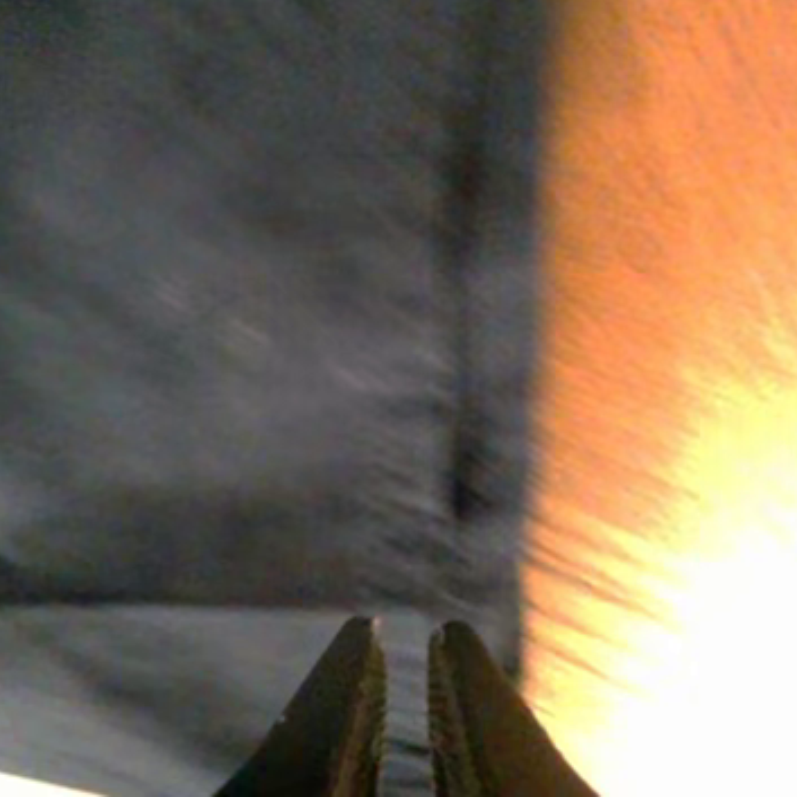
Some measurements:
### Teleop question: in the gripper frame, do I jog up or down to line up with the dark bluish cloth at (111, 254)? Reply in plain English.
To aim directly at the dark bluish cloth at (111, 254), the end effector must shift, in its own frame, up.

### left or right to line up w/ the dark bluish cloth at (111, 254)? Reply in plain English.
In the photo, the dark bluish cloth at (111, 254) is found to the left of the gripper.

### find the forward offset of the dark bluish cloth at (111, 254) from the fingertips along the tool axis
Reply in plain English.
The fingertips would draw even with the dark bluish cloth at (111, 254) after a forward move of 113 millimeters.

